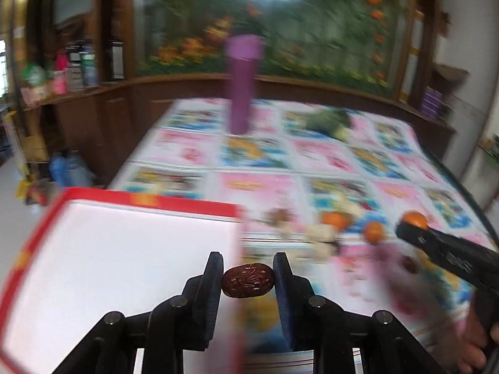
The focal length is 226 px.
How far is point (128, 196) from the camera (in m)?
0.267
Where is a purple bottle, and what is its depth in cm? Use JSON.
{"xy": [242, 87], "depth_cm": 43.1}
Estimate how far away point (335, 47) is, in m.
1.131
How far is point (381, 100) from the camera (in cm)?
121.9
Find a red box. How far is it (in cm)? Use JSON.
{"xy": [133, 204], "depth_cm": 27.3}
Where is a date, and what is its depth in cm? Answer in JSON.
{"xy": [247, 281], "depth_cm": 11.1}
